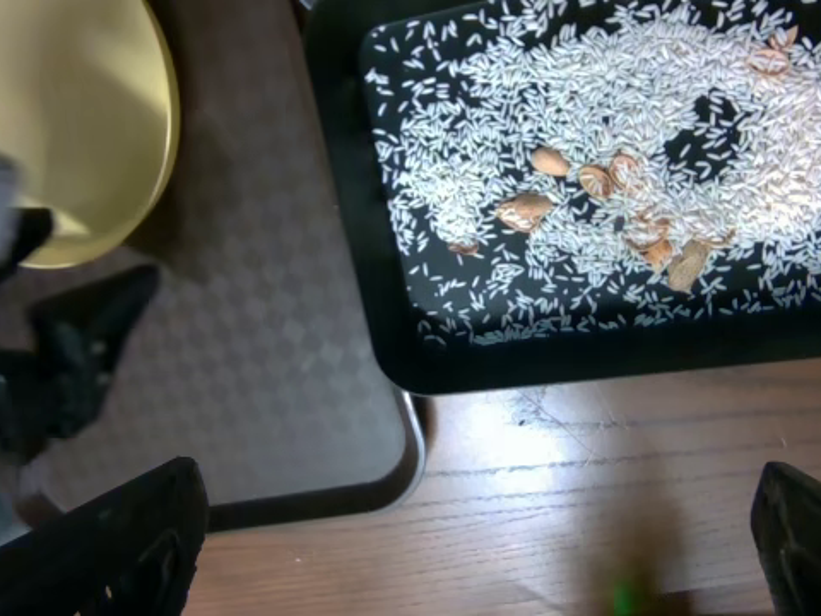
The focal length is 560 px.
The lateral move that lines the hand up with the round yellow plate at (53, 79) is 8.9 in left.
In the wrist view, the vertical jog that puts the tool tip in line with the round yellow plate is 2.3 in up.
